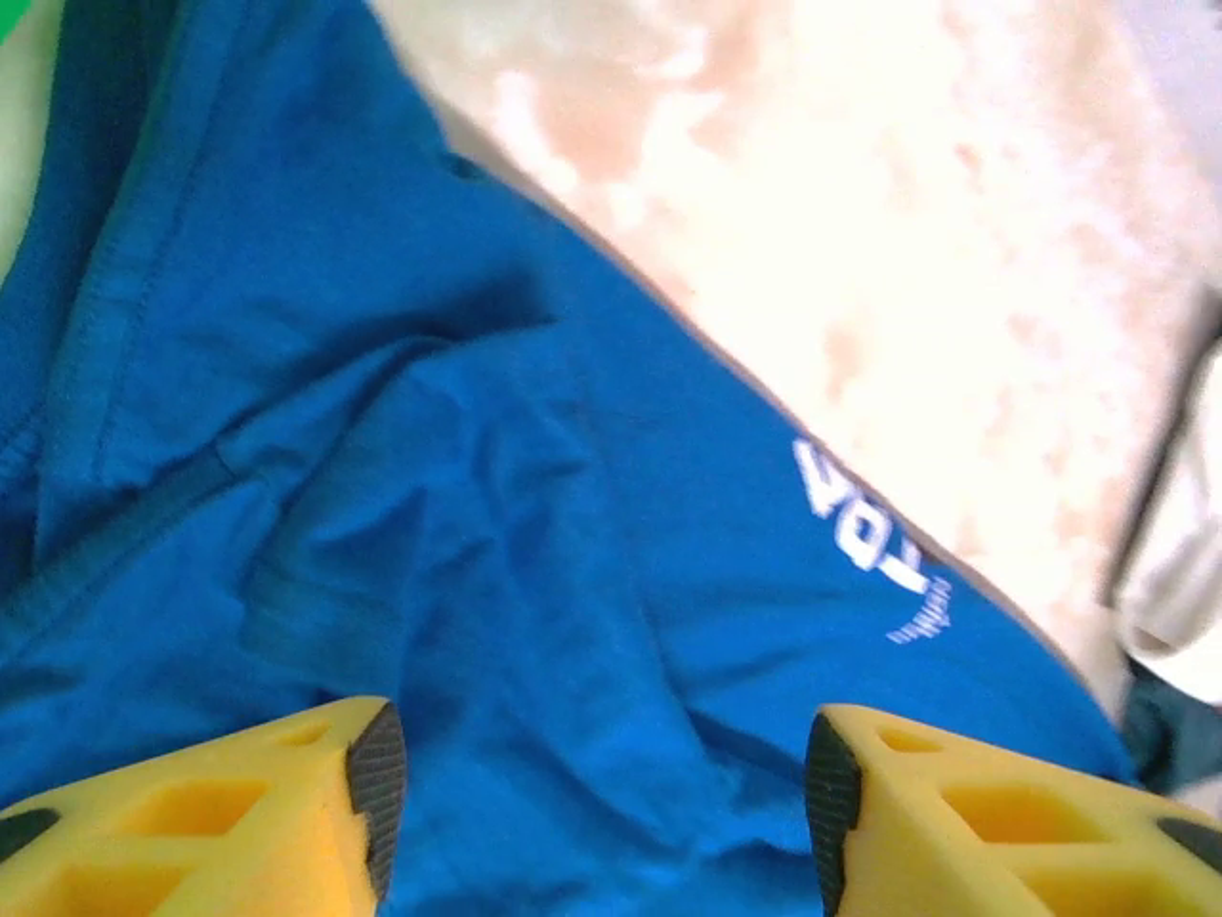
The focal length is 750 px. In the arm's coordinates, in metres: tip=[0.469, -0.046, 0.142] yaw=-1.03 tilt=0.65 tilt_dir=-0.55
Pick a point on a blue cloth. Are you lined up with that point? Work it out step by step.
Blue cloth: at (350, 430)
Going straight down, the gripper lands at: (358, 543)
Gap right in the picture ≈ 0.000 m
Gap up in the picture ≈ 0.027 m
Picture right, in the arm's axes = (cos(yaw), sin(yaw)) = (cos(-1.03), sin(-1.03)) = (0.515, -0.857)
Picture up, in the arm's axes = (-sin(yaw), cos(yaw)) = (0.857, 0.515)
Move = gap right * picture right + gap up * picture up = 0.000 * (0.515, -0.857) + 0.027 * (0.857, 0.515) = (0.023, 0.014) m
Target = tip + move = (0.469, -0.046) + (0.023, 0.014) = (0.492, -0.032) m
Length of the move = sqrt(0.023^2 + 0.014^2) = 0.027 m
Lined up (within 0.02 m)? 0.027 >= 0.02, so no
